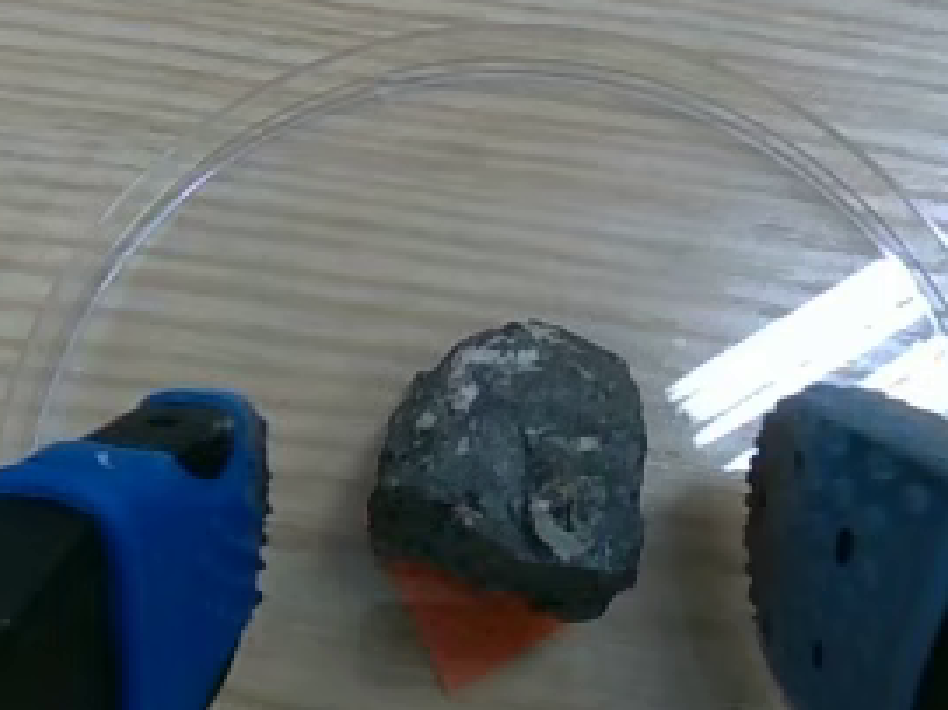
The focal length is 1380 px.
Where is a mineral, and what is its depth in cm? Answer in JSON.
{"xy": [512, 470], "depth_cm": 11.2}
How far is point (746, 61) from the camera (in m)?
0.138
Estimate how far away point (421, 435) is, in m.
0.115
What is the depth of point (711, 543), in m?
0.129
